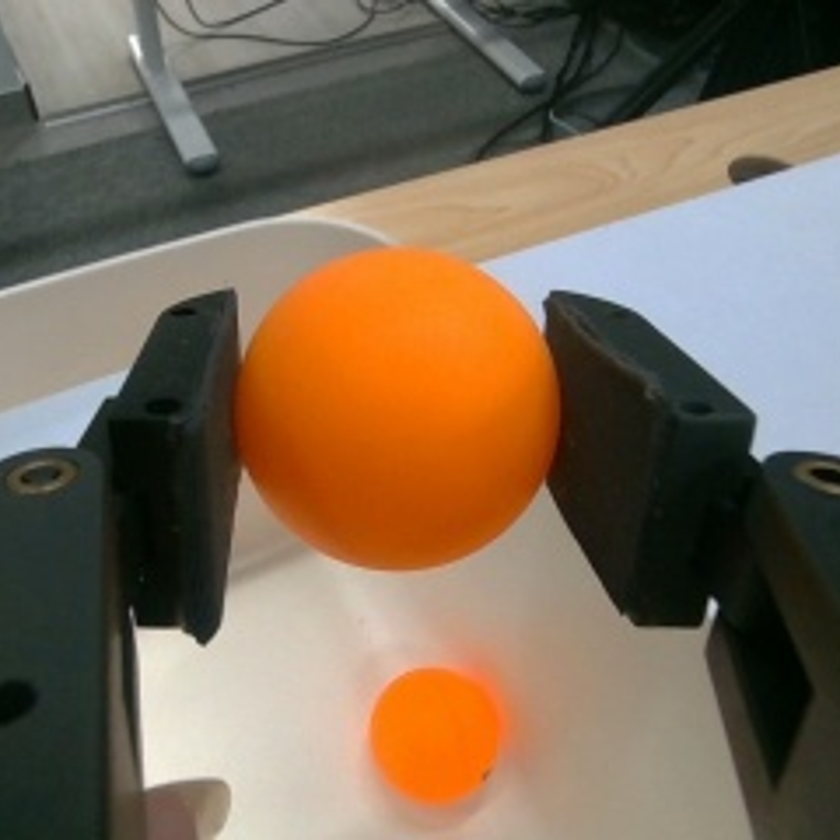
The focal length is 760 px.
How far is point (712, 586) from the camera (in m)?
0.085
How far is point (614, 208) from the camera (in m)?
0.471
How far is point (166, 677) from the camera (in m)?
0.268
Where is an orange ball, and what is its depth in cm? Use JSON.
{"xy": [432, 726], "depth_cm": 24.0}
